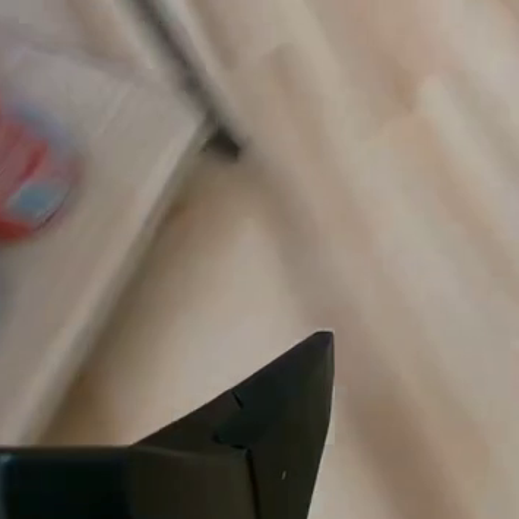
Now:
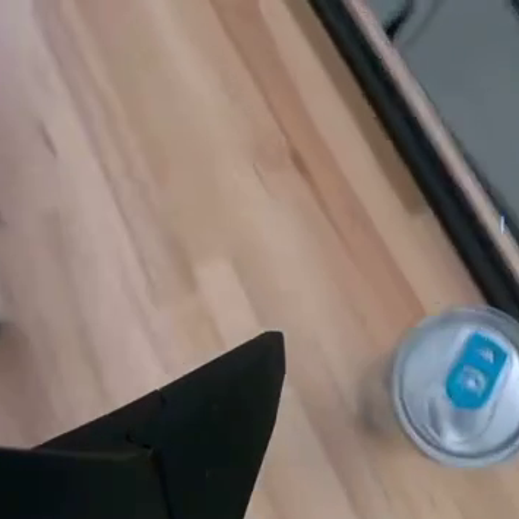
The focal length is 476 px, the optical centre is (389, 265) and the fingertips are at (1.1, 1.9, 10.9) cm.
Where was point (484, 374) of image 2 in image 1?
out of view
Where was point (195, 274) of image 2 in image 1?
[416, 92]
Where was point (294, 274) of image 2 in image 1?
[514, 82]
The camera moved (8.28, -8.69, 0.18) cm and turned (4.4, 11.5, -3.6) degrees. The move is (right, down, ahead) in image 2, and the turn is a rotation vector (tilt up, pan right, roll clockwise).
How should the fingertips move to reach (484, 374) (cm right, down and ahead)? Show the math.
Match in image 1: out of view, so can't triangulate
Depth by eye: about 16.1 cm
Right of the camera = (x - centre x) * depth / focal length = (484 - 389) * 16.1 / 476 = 3.2 cm
Down from the camera = (y - centre y) * depth / focal length = (374 - 265) * 16.1 / 476 = 3.7 cm
Offset = (right, down, depth) - fingertips = (3.2, 3.7, 16.1) - (1.1, 1.9, 10.9) = (2.1, 1.8, 5.2) cm
If I closed now, would that point be between the fingertips? no
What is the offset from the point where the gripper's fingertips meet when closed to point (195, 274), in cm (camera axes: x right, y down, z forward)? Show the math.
Match in image 1: (416, 92)
Lens distortion: small
With the camera's turn undone = (416, 92) rotated by (-4.4, -11.5, 3.6) degrees = (330, 130)
Disparity in y = 130 - 274 = -144 px
Pixels from centre = 130 - 265 = -135 px
Depth = (focal length * move down - pixels from centre * move ahead) / disparity = (476 * (-8.69) - (-135) * 0.18) / (-144) = (-4136.44 - (-24.3)) / (-144) = -4112.14 / (-144) = 28.6 cm
Right of the camera = (x - centre x) * depth / focal length = (195 - 389) * 28.6 / 476 = -11.7 cm
Down from the camera = (y - centre y) * depth / focal length = (274 - 265) * 28.6 / 476 = 0.5 cm
Offset = (right, down, depth) - fingertips = (-11.7, 0.5, 28.6) - (1.1, 1.9, 10.9) = (-12.8, -1.4, 17.7) cm
If I closed now, would that point be between the fingertips? no
